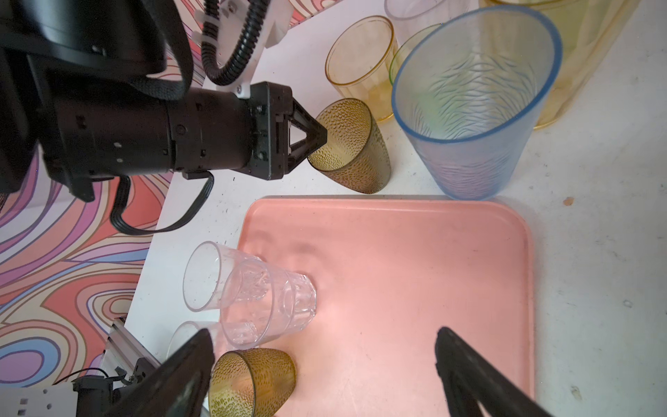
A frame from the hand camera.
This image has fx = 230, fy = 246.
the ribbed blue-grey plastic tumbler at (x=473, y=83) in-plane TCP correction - Right 116 mm, then up 88 mm.
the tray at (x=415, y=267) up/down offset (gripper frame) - Down 78 mm.
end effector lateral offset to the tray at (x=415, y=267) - Right 99 mm.
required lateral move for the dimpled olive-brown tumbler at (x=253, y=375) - Left.
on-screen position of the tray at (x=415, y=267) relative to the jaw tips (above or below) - Above.
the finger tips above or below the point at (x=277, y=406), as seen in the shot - Above.
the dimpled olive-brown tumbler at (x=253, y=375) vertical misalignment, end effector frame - Down 158 mm.
